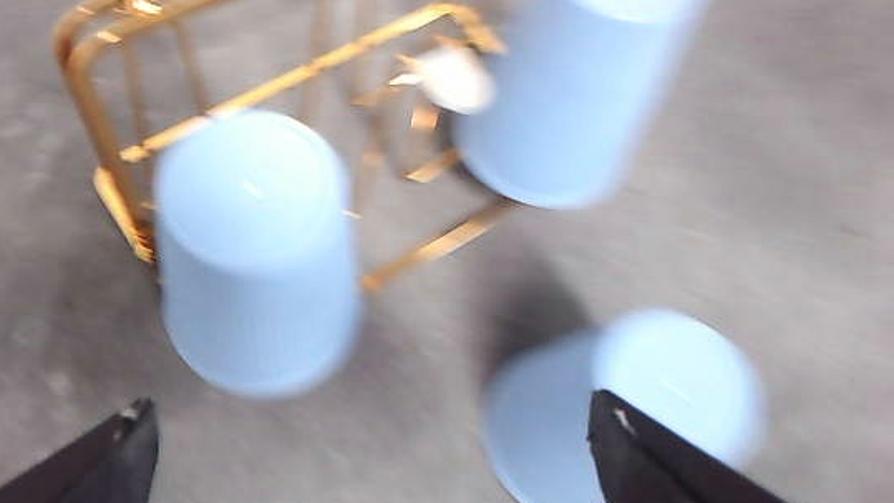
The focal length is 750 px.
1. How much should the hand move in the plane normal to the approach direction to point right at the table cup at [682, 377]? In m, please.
right 0.099 meters; down 0.058 meters
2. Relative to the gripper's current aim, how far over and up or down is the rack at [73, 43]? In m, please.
left 0.091 meters; up 0.046 meters
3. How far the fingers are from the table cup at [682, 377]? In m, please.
~0.159 meters
